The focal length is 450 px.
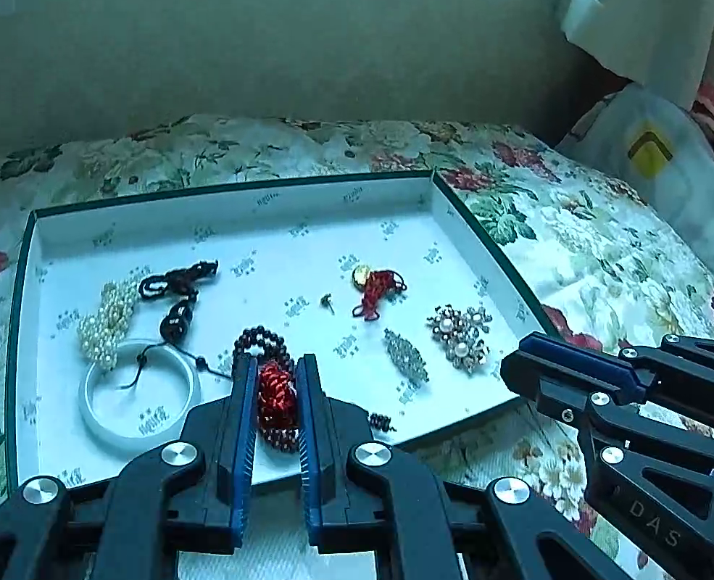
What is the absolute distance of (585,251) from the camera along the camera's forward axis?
428 millimetres

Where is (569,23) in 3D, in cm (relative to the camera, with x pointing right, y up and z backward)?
(31.6, 35.6, -49.3)

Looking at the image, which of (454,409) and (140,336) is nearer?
(140,336)

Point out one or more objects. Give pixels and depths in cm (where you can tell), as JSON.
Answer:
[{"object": "green tray", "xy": [14, 341], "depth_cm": 19.0}, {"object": "red knotted charm", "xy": [276, 401]}, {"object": "dark bead strand", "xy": [270, 353]}]

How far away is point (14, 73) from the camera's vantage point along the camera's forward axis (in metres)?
0.340

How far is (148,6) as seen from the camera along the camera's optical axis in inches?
14.68

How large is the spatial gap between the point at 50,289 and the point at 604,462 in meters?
0.317

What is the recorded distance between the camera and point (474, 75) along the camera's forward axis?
65.2cm

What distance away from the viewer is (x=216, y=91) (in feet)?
1.613

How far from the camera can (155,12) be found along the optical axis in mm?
382

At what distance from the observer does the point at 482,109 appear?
28.08 inches

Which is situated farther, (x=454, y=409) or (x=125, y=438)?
(x=454, y=409)

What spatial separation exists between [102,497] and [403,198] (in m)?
0.358

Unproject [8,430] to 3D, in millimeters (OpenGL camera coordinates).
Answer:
(-161, -72, -157)

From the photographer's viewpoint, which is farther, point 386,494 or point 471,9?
point 471,9

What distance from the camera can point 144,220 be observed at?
296 millimetres

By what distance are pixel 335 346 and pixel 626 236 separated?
0.410 m

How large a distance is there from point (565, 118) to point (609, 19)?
0.370 m
